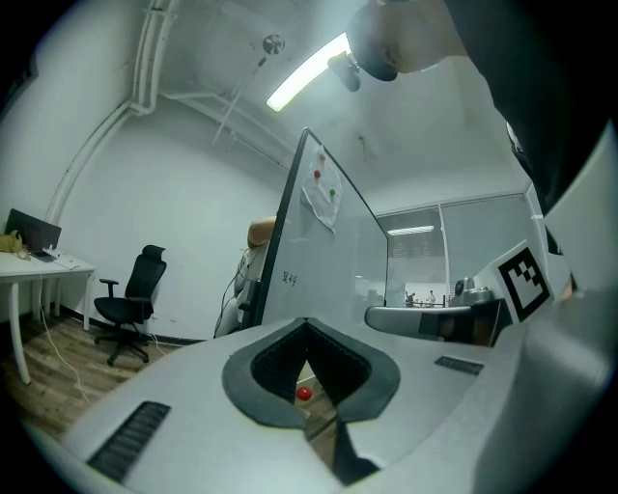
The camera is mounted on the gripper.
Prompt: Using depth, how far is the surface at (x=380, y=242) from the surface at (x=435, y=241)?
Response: about 111 centimeters

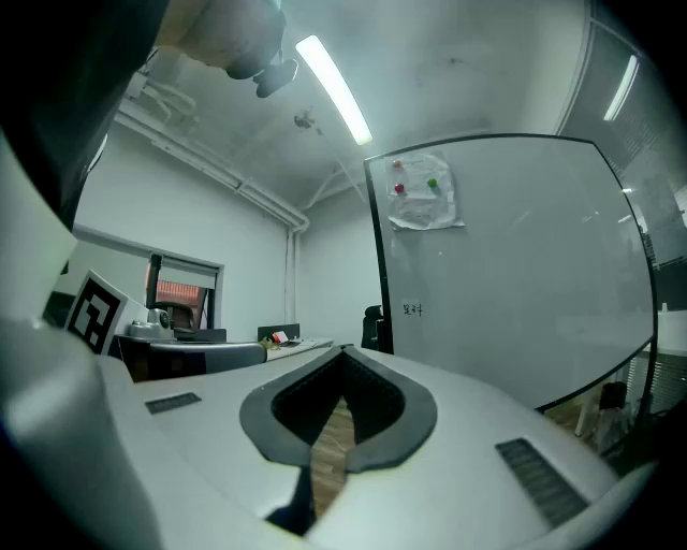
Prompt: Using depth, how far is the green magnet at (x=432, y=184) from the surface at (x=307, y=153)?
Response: about 264 centimeters

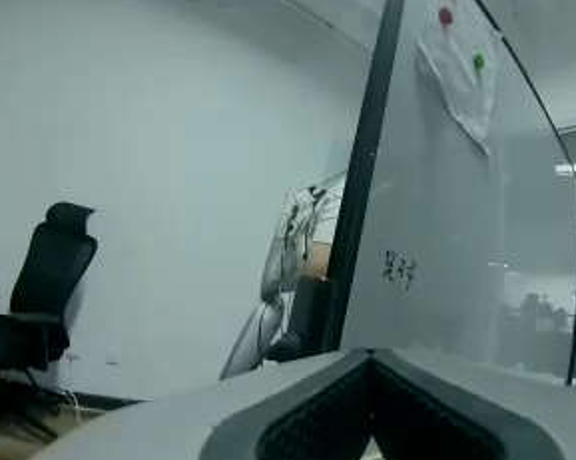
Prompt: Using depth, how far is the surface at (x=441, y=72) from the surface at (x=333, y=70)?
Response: about 259 centimeters

